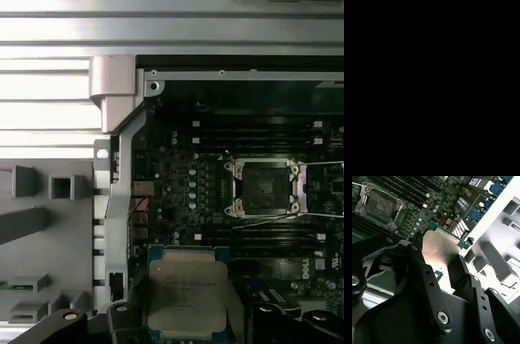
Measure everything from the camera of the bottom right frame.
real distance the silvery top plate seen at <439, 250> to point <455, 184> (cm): 21
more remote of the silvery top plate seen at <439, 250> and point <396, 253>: silvery top plate seen at <439, 250>
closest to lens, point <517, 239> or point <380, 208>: point <380, 208>
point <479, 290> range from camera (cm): 11
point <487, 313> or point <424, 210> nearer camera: point <487, 313>
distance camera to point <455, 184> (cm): 29
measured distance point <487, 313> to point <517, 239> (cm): 37
